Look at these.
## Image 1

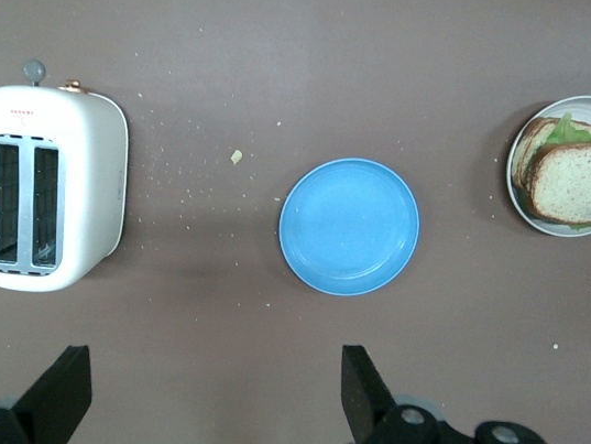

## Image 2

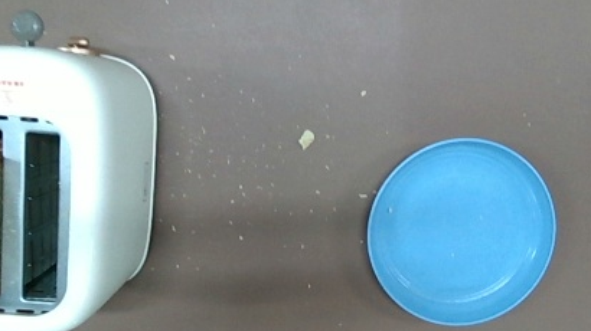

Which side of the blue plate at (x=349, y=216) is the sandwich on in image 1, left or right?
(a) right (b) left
a

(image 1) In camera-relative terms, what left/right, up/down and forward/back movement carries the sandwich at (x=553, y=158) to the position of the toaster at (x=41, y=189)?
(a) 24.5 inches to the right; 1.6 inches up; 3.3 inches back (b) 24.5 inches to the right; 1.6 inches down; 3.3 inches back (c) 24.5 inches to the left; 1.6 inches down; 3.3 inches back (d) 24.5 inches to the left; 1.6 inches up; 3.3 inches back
c

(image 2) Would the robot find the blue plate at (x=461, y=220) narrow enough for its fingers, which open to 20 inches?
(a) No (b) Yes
b

